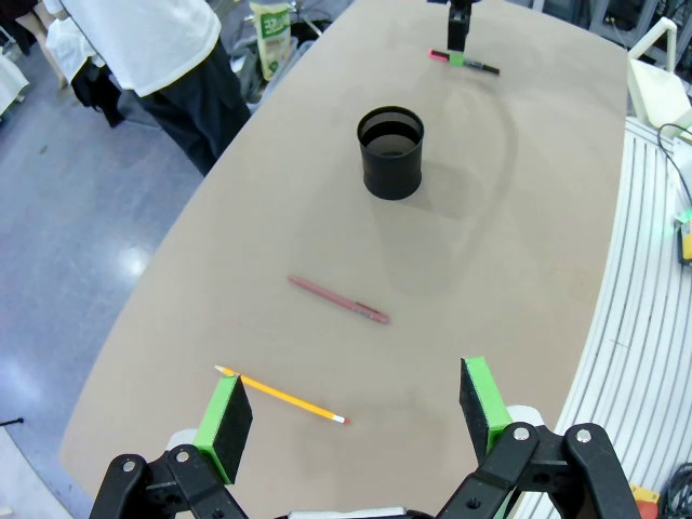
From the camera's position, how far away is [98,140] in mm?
2067

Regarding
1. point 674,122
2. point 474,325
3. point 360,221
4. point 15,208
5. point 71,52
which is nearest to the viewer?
point 474,325

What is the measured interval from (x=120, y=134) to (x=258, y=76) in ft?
3.310

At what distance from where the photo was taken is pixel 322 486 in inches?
16.27

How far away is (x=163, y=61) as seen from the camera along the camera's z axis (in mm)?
836

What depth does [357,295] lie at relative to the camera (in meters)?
0.494

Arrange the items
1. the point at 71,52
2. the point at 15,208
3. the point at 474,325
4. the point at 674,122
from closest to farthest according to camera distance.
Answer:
the point at 474,325 < the point at 674,122 < the point at 71,52 < the point at 15,208

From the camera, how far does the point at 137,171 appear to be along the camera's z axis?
1889 mm

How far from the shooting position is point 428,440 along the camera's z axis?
0.419 metres

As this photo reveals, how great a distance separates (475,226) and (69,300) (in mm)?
1985

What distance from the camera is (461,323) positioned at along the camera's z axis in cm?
46.4

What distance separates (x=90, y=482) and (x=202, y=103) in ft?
3.254

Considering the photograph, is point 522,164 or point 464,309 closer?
point 464,309

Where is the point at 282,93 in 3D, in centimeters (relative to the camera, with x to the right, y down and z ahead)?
(-11.4, -30.6, 64.2)

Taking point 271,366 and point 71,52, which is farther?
point 71,52

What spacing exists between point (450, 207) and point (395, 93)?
234 mm

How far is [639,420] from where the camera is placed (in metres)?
0.490

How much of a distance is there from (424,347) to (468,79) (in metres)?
0.462

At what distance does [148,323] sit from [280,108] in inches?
16.10

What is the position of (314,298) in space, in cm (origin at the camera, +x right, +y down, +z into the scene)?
(-4.2, 4.1, 49.9)

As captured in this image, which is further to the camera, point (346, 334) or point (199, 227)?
point (199, 227)

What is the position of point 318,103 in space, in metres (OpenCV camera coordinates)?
(-0.049, -0.275, 0.622)

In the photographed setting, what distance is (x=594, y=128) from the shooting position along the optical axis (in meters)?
0.543
